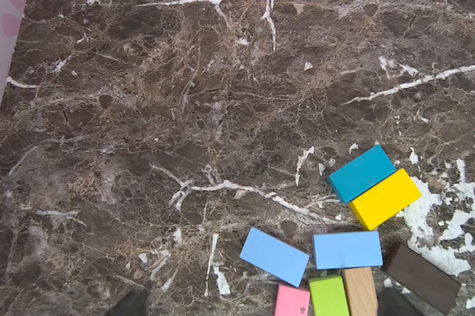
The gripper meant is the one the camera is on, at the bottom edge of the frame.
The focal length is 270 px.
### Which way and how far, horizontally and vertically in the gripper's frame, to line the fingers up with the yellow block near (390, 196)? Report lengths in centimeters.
The gripper should go 12.3 cm right and 6.2 cm down.

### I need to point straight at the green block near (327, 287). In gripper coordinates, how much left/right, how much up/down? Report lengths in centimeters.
Aligning the claw with the green block near (327, 287) in the gripper frame takes 5.9 cm right and 12.2 cm down.

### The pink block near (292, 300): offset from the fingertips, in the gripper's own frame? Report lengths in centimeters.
In the end effector's own frame, reaching the pink block near (292, 300) takes a move of 2.7 cm right, 13.1 cm down and 9.6 cm forward.

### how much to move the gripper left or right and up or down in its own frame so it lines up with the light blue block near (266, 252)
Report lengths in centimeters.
Go 0.4 cm right and 10.3 cm down.

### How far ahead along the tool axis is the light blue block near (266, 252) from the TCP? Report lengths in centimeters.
Around 12.2 cm forward.

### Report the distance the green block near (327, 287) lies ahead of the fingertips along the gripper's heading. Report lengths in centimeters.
Approx. 10.1 cm.

